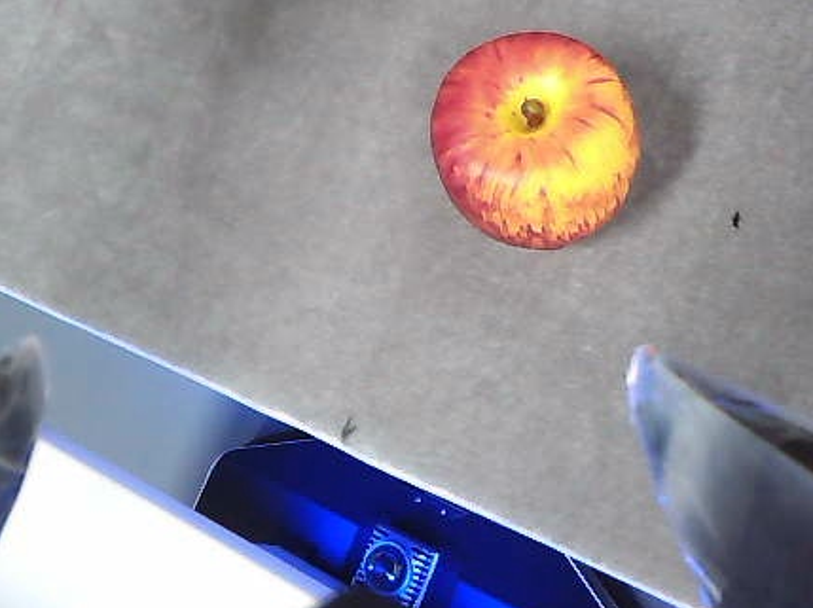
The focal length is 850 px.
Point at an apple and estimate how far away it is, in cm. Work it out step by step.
Pixel: (533, 122)
Edge pixels: (501, 36), (570, 241)
Span in pixels = sqrt((570 - 501)^2 + (241 - 36)^2) = 216 px
Real span: about 7.3 cm
Distance = focal length * real span / span in pixels = 850 * 7.3 / 216 = 28.7 cm
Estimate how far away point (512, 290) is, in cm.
32.9
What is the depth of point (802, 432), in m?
0.10
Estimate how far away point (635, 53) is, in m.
0.34
